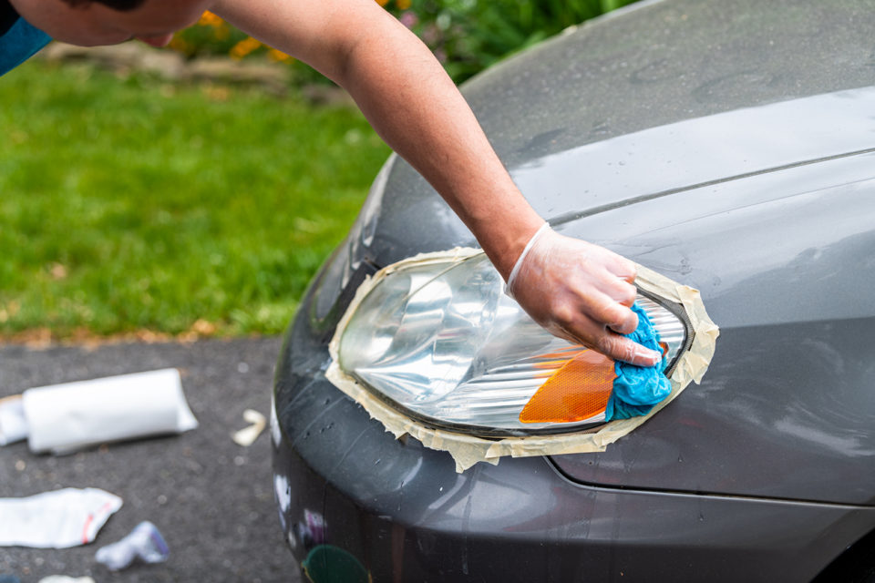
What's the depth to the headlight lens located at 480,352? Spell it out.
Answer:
forty-nine inches
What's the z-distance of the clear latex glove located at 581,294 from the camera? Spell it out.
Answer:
forty-five inches
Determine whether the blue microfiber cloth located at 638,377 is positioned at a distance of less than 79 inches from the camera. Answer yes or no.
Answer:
yes
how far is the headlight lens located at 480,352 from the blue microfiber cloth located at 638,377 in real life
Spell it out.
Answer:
six inches
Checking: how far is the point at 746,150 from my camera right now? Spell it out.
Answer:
forty-nine inches
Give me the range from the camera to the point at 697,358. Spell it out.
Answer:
forty-five inches
